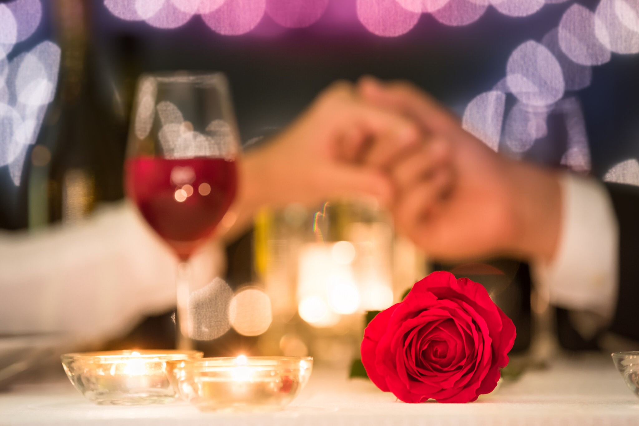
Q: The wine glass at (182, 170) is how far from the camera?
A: about 0.713 m
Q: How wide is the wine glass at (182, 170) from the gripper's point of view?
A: about 0.075 m
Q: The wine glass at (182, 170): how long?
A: about 0.189 m
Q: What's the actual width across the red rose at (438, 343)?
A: about 0.082 m
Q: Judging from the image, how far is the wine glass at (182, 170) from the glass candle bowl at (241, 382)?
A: about 0.217 m
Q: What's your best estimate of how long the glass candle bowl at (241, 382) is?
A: about 0.069 m
